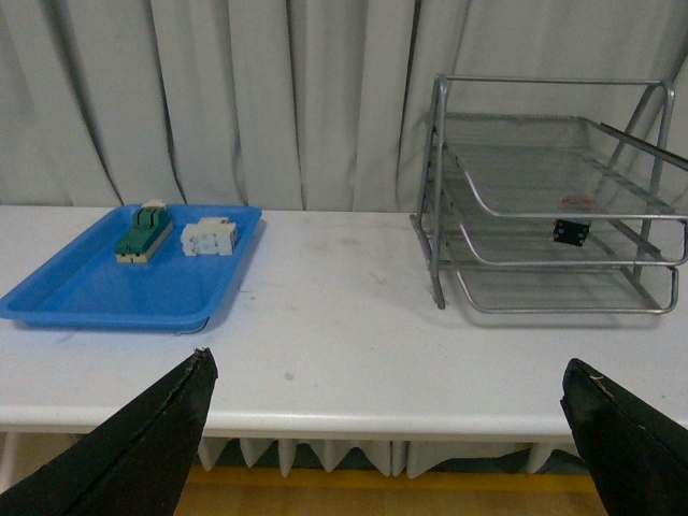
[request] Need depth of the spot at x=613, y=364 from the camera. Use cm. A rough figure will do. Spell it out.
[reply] Forty-six centimetres.
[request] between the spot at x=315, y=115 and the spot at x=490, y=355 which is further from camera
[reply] The spot at x=315, y=115.
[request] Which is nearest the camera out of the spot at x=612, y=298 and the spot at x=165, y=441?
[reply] The spot at x=165, y=441.
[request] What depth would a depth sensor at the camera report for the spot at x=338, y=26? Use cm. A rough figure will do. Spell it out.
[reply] Sixty centimetres.
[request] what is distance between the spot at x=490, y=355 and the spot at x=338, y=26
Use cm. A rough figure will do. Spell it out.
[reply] Forty-nine centimetres.
